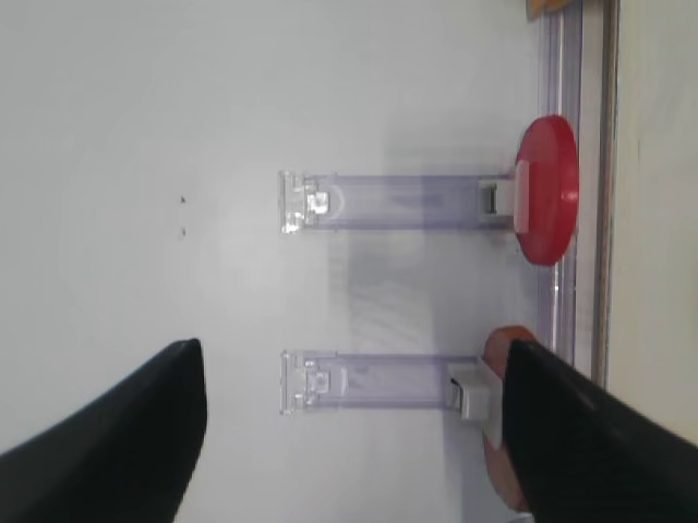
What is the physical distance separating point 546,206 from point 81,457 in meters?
0.25

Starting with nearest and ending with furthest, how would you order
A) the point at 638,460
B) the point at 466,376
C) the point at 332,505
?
the point at 638,460 < the point at 466,376 < the point at 332,505

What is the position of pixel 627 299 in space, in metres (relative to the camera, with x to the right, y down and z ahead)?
(0.177, 0.039, 0.343)

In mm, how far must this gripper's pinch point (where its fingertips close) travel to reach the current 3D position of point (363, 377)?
234

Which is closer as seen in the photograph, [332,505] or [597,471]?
[597,471]

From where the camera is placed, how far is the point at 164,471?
0.10 meters

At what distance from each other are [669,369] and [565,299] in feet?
0.27

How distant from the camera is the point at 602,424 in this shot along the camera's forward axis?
82 mm

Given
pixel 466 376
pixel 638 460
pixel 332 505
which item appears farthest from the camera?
pixel 332 505

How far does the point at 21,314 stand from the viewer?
34.5 centimetres

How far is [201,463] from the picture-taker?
1.149 ft

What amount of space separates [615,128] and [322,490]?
0.30 meters

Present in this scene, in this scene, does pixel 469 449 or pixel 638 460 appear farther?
pixel 469 449

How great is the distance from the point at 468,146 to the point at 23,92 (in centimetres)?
28.2

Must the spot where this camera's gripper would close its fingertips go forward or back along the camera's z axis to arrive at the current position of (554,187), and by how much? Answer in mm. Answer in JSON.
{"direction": "forward", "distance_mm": 146}

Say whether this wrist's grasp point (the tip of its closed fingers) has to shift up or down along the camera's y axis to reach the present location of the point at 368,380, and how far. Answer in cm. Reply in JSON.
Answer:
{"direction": "down", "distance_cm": 6.5}

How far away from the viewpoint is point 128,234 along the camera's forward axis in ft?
1.12

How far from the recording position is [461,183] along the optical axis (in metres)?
0.34

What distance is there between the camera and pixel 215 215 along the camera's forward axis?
0.34 metres

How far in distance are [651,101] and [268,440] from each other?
32.4 centimetres

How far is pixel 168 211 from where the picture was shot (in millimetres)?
342

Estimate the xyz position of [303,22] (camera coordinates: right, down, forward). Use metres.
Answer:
(-0.029, -0.135, 0.335)

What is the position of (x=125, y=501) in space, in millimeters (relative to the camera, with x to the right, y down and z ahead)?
(-34, 40, 82)

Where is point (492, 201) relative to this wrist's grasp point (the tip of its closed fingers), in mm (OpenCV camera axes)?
(82, -49, 191)

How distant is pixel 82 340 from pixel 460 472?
10.19 inches

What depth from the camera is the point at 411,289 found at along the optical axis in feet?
1.13
